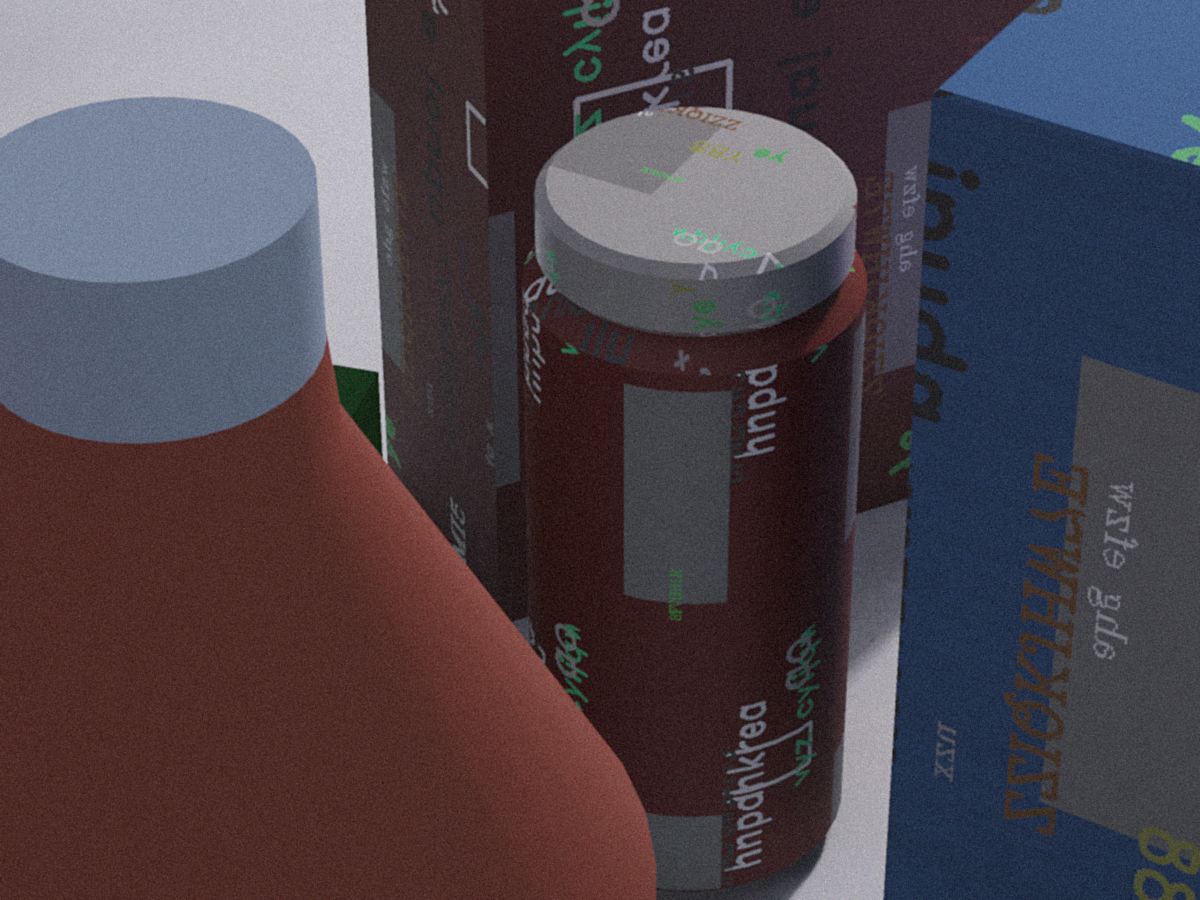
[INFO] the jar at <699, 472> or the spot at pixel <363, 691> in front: The spot at pixel <363, 691>
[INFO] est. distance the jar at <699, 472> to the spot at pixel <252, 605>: 31.4 cm
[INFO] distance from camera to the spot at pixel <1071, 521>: 55.9 cm
